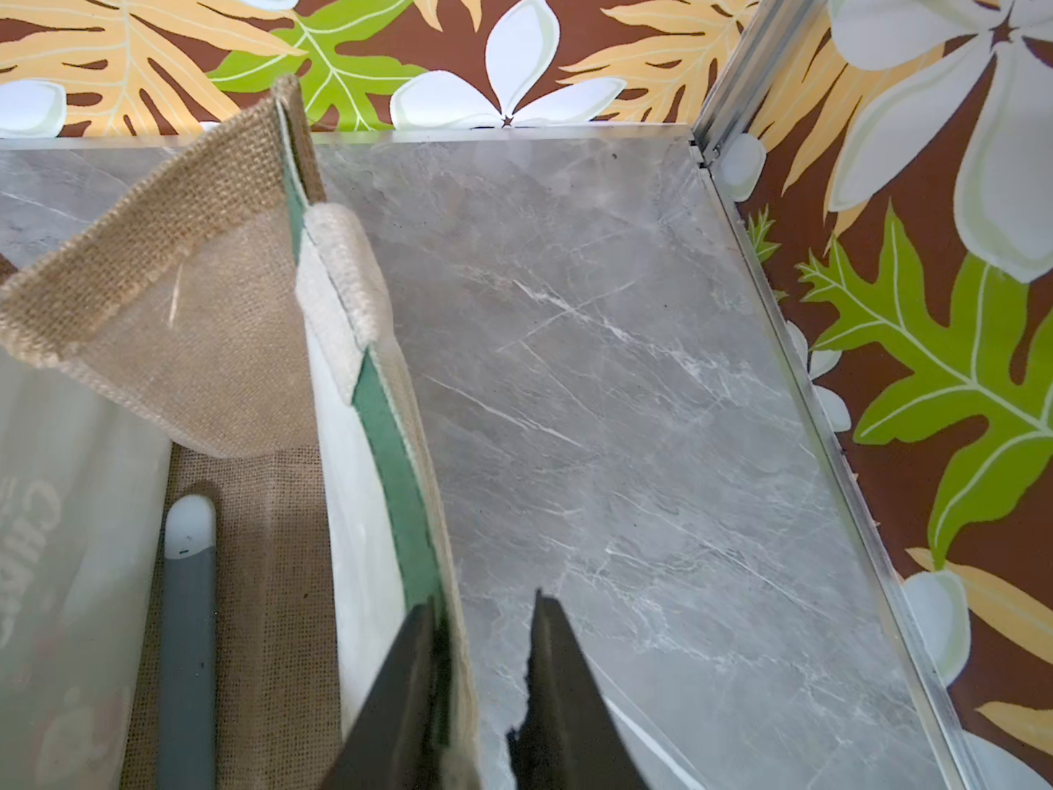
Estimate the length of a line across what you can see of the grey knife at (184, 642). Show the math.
Real size ≈ 2.8 cm
Opposite edges: (161, 642), (214, 642)
Size in pixels = 214 − 161 = 53 px
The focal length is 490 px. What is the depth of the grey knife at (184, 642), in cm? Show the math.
Distance from the camera = focal length × real size ÷ size in pixels = 490 × 2.8 ÷ 53 = 25.9 cm
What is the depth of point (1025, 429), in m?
0.283
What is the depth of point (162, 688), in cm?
25.3
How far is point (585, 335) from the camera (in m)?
0.387
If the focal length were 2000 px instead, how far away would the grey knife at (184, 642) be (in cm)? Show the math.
Distance from the camera = focal length × real size ÷ size in pixels = 2000 × 2.8 ÷ 53 = 105.7 cm
